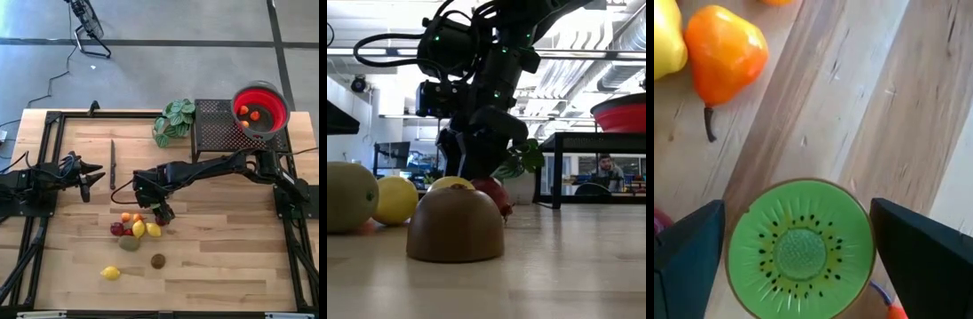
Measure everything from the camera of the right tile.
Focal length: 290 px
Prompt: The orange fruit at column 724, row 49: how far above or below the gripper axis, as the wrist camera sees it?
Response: Up by 0.056 m.

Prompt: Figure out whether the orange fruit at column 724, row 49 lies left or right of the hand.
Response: Left.

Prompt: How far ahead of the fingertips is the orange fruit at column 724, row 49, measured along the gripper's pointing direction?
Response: 0.010 m.

